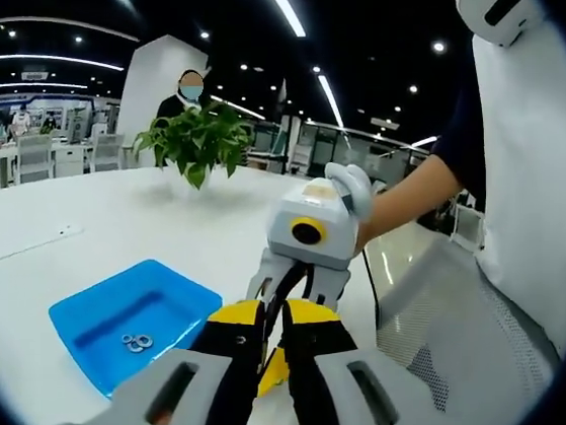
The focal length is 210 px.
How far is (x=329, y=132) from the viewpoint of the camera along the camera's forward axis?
529.3cm

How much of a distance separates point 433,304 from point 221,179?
1.14 metres

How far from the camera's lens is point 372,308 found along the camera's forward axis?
31.8 centimetres

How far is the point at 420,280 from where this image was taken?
0.28m

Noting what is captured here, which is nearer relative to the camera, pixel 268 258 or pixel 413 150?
pixel 268 258

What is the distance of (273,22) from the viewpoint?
2.22 meters

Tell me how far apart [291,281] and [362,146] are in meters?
5.74

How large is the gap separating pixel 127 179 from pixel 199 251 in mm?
689

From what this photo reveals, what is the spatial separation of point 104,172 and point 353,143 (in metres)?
5.50

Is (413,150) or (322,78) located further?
(413,150)

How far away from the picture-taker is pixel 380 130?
5.10 meters

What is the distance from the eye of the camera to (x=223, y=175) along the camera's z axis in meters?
1.26

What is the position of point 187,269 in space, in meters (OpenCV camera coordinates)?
(-0.159, 0.097, 0.326)

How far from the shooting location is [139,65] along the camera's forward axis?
2305 mm

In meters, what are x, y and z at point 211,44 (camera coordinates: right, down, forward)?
(-1.241, -2.987, 2.775)

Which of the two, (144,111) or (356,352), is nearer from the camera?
(356,352)

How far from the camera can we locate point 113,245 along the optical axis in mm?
309

